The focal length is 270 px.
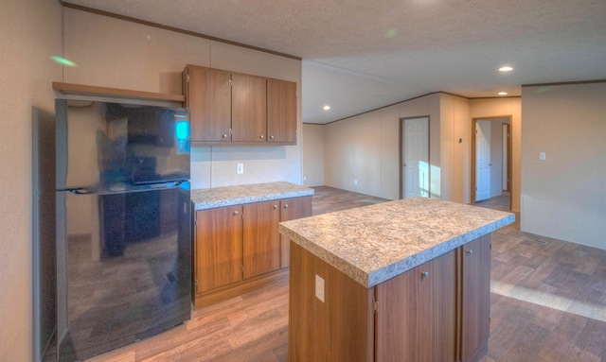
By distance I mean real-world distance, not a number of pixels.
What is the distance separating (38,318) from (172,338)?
0.83 metres

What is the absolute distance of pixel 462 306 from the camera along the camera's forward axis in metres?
1.55

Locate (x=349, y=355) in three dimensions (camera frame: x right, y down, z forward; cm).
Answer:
(20, 75, 117)

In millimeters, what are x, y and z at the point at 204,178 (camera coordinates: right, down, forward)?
(-1026, -30, 2863)

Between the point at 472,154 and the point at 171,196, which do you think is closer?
the point at 171,196

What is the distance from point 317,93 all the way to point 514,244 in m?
4.31

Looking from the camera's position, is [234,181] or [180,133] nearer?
[180,133]

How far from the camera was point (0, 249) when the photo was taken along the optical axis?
1330 millimetres

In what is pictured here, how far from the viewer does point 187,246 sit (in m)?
2.12

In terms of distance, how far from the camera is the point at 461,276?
1.52 meters

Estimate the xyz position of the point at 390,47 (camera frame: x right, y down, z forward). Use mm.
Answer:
(987, -1505, 3084)

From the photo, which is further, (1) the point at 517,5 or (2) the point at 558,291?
(2) the point at 558,291

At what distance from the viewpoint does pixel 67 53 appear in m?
2.17

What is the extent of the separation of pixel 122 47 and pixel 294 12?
1527 millimetres

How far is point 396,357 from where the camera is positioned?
121cm

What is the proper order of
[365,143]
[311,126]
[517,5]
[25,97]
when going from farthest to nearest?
[311,126] → [365,143] → [517,5] → [25,97]

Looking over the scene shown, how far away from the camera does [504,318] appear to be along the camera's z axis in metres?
2.28

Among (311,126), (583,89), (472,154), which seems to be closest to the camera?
(583,89)

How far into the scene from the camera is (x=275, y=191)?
279 cm

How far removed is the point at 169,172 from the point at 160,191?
15 cm

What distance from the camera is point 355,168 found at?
827 centimetres

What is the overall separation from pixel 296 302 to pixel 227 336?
3.02 feet

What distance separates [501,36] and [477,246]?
7.38 ft
